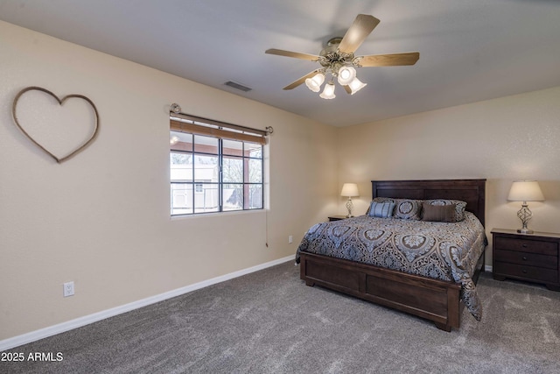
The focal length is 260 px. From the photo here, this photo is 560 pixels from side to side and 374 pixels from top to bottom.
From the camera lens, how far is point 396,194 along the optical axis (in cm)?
457

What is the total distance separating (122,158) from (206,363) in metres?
2.01

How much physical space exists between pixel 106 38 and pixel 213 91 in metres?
1.26

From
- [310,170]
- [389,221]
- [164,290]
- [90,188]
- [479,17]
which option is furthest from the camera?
[310,170]

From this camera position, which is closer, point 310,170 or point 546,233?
point 546,233

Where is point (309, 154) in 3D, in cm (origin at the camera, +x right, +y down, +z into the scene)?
(53, -59, 475)

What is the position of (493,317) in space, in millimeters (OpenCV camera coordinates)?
(1980, 1212, 2426)

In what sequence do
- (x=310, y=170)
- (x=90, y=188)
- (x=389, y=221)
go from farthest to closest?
(x=310, y=170)
(x=389, y=221)
(x=90, y=188)

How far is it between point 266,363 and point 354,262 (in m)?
1.37

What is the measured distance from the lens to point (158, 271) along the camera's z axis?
2.84 metres

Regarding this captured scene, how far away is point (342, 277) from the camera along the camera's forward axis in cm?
288

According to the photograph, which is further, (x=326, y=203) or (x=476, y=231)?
(x=326, y=203)

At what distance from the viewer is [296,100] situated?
3.73m

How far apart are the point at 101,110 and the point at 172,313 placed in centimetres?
206

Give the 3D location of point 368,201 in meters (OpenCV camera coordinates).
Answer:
(1.70, 0.28, 4.99)

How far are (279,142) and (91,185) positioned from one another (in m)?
2.56

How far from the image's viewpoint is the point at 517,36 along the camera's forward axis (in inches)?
84.4

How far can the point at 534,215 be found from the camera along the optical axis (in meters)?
3.48

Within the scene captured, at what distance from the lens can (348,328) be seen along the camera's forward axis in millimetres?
2283

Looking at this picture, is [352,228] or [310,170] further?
[310,170]

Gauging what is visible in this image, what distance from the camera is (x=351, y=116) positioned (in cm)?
454

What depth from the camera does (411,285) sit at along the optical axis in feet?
7.88

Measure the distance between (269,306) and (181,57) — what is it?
263cm
